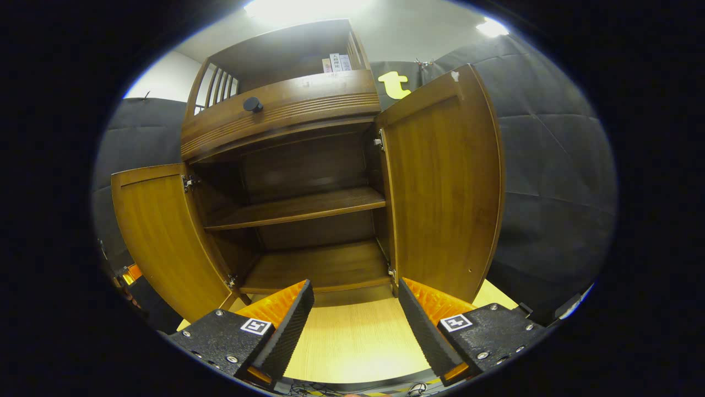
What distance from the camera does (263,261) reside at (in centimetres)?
67.8

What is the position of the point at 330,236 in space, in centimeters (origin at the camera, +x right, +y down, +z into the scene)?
(-10.9, 18.3, 81.3)

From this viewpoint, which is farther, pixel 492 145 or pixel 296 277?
pixel 296 277

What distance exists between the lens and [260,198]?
730 millimetres

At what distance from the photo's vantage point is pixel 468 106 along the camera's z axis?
0.119m

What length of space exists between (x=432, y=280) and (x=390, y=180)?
0.252 m

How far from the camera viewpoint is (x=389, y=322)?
403 millimetres

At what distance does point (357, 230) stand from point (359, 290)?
1.065 ft

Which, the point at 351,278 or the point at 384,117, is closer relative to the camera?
the point at 384,117

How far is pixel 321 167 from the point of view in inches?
28.55

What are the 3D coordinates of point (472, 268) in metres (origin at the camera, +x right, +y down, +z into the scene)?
(0.145, 0.091, 0.165)

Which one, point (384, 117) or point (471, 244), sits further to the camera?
point (384, 117)

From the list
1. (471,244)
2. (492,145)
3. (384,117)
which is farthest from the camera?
(384,117)

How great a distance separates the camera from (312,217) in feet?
1.379

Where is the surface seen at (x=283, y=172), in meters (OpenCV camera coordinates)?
(-0.306, -0.149, 0.718)

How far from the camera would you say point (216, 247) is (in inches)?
16.78

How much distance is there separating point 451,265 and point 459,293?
0.168ft

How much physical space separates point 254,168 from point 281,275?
53.3 centimetres

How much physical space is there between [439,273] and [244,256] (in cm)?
68.9

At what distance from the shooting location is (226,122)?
1.029 feet

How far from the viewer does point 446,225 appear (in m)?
0.216

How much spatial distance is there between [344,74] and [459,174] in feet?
1.210

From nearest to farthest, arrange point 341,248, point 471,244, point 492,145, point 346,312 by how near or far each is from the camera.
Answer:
point 492,145 < point 471,244 < point 346,312 < point 341,248
